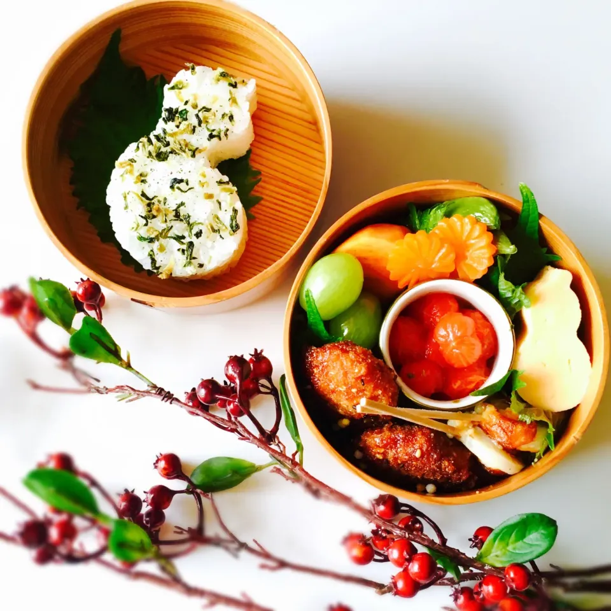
As seen in the photo, which lies farther from the camera: the green grape at (333, 284) or the green leafy garnish at (119, 126)? Use a full sentence. Between the green grape at (333, 284) and the green leafy garnish at (119, 126), the object deeper in the scene is the green leafy garnish.
How wide is the white ceramic ramekin where the fingers would close on it? Roughly is fine. Use a full sentence. A gripper closing on the white ceramic ramekin needs an opening of about 2 inches.
Work out how long the breaded fried food at (419, 453) is. Roughly is fine. Use a full sentence. The estimate for the length of the breaded fried food at (419, 453) is 2 inches.
Measure longest side of the carrot flower garnish at (420, 259). Roughly is fine. Use a full sentence. The true length of the carrot flower garnish at (420, 259), not its pixel size, is 1 inch.
